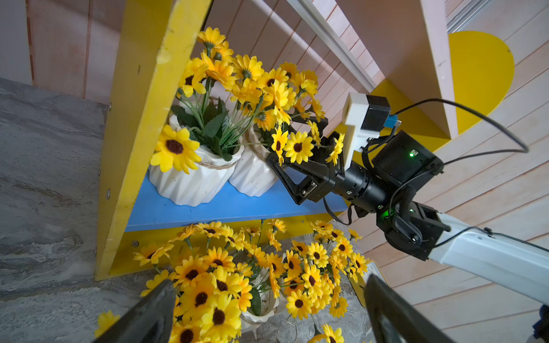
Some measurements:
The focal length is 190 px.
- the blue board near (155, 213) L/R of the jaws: left
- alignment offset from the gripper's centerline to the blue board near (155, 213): 12 centimeters left, 4 centimeters down
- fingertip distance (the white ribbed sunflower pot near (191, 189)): 15 centimeters
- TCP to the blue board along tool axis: 10 centimeters
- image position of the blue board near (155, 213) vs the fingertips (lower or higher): higher
